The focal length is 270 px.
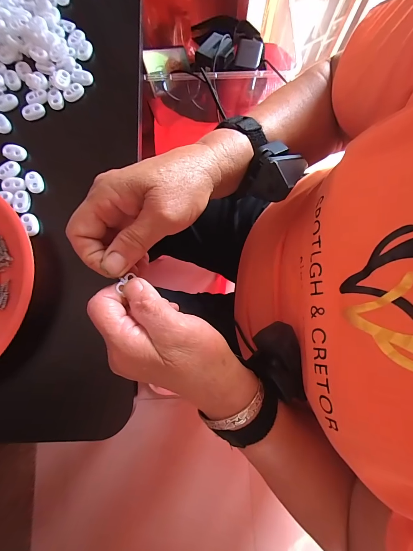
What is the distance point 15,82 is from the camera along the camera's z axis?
29.0 centimetres

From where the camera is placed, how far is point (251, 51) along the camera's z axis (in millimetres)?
592

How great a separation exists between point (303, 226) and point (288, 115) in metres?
0.108

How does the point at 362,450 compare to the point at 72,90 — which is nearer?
the point at 362,450

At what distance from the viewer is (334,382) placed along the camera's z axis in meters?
0.181

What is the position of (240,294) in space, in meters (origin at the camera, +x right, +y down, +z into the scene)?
(0.048, 0.026, 0.377)

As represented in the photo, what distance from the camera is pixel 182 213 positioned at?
0.634 ft

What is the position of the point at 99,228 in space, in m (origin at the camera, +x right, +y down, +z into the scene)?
(-0.076, -0.033, 0.194)

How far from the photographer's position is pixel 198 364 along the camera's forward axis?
0.177 metres

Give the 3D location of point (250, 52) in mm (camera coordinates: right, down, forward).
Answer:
(96, -483, 593)

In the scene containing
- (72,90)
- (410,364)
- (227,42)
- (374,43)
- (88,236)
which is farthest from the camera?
(227,42)

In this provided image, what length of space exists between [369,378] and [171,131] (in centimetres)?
62.3

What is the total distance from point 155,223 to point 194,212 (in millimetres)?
32

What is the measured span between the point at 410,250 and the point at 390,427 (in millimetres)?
98

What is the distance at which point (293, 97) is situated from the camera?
0.867 feet

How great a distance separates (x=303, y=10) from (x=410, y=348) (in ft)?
3.311

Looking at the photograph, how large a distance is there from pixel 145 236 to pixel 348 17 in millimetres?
1170

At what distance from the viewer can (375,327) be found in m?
0.162

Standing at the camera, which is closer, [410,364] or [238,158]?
[410,364]

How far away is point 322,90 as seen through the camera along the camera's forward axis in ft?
0.862

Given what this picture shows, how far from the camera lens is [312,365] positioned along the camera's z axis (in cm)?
19.9

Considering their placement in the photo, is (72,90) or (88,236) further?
(72,90)

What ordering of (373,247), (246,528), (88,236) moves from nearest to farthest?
(373,247), (88,236), (246,528)
